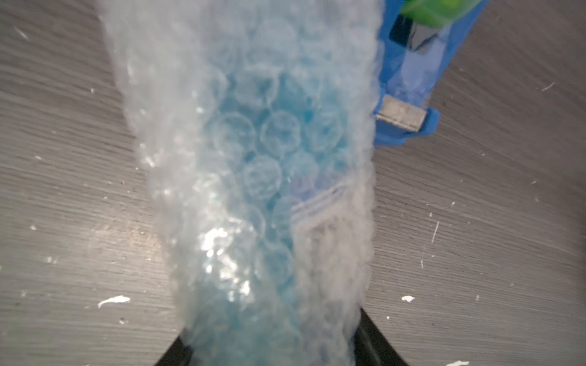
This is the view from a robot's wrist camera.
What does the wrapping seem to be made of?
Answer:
Clear plastic bubble wrap
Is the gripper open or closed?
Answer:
Partly open, with its fingertips apart
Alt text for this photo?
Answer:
A bubble-wrapped item in front of a gripper, above a scuffed, wood-grained surface with a blue object nearby.
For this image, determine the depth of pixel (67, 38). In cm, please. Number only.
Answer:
9.0
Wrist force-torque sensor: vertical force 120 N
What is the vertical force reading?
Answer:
The vertical force reading is 120 N.
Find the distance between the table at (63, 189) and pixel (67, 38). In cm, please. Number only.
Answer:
6.5
